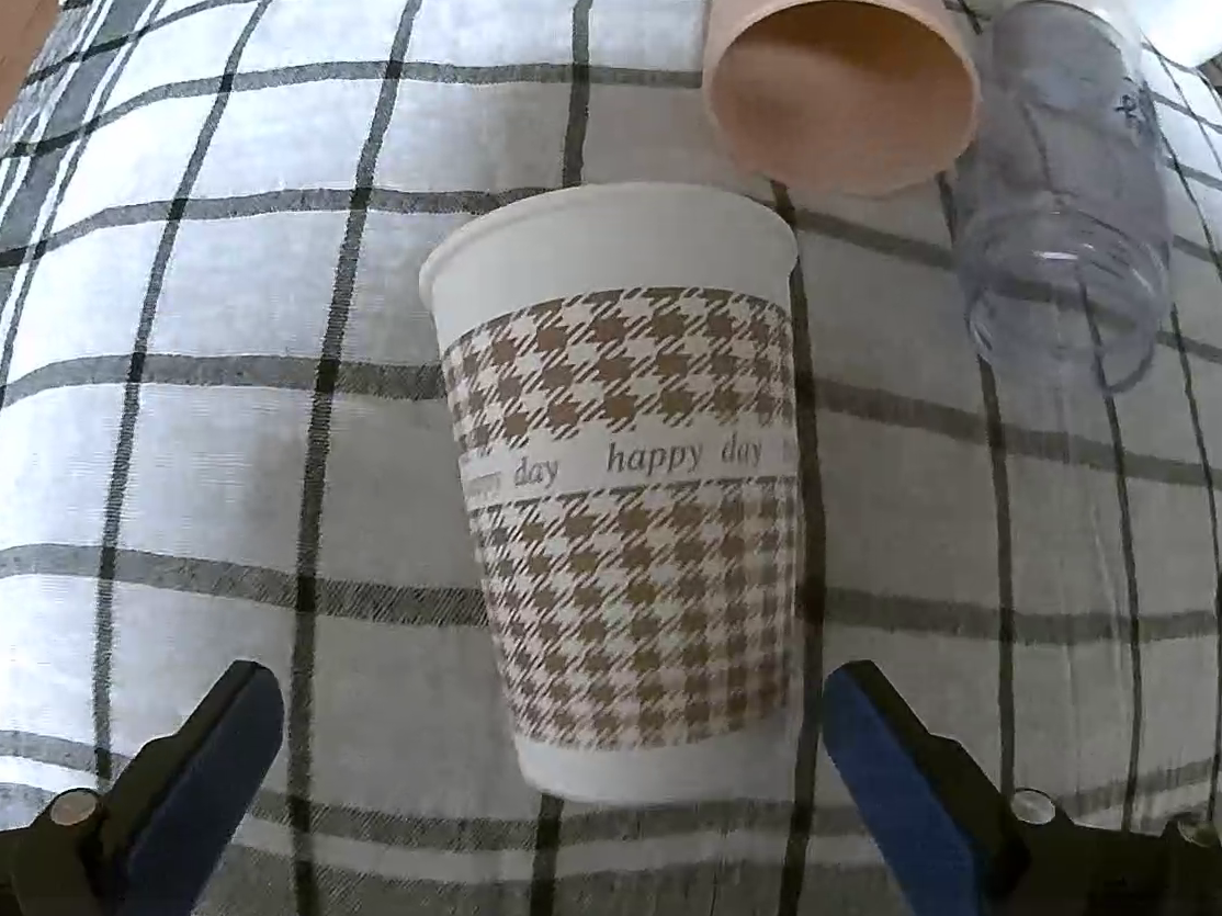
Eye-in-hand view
<question>To bring the pink cup at (835, 52) over to the houndstooth paper cup at (632, 490), does the robot need to move it down or up in the image?</question>
<answer>Down</answer>
<question>Which side of the pink cup at (835, 52) is the houndstooth paper cup at (632, 490) on in the image, left or right?</question>
<answer>Left</answer>
<question>How does the pink cup at (835, 52) compare with the houndstooth paper cup at (632, 490) in distance from the camera? Answer farther or closer.</question>
<answer>Farther</answer>
<question>For grasp planning: is the width of the houndstooth paper cup at (632, 490) less than 9 centimeters? Write 1 for yes and 0 for no.</question>
<answer>1</answer>
